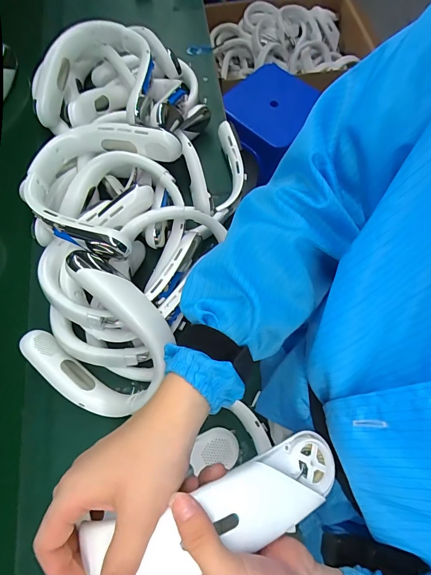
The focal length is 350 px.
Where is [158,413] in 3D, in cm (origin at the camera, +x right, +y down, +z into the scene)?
(-3.8, 8.4, 23.4)

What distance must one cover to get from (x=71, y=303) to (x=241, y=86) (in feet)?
3.231

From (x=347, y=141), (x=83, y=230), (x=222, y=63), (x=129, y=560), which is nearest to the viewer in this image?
(x=129, y=560)

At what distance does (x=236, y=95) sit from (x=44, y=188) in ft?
2.765

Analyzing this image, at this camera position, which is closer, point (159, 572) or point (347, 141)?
point (159, 572)

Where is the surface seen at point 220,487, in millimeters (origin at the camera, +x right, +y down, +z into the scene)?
(4, 136, 239)

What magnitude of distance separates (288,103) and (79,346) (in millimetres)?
1090

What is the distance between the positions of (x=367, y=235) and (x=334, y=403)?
0.426ft

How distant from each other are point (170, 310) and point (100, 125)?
315 millimetres

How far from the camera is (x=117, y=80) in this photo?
68.2cm

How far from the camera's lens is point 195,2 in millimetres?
857

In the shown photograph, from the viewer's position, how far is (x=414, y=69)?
214 millimetres

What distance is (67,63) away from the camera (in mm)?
637

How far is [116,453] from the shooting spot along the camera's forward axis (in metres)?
0.219

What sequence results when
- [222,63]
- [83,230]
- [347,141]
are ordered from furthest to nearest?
[222,63]
[83,230]
[347,141]

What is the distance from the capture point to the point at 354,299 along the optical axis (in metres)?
0.231

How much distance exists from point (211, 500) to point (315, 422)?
0.146m

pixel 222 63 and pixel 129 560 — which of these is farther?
pixel 222 63

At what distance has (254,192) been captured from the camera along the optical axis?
1.040 feet

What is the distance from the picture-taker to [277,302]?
0.268 m

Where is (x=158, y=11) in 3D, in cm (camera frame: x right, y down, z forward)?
(-13.8, -67.2, 85.5)

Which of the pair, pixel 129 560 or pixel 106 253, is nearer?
pixel 129 560

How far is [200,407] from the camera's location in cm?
24.0
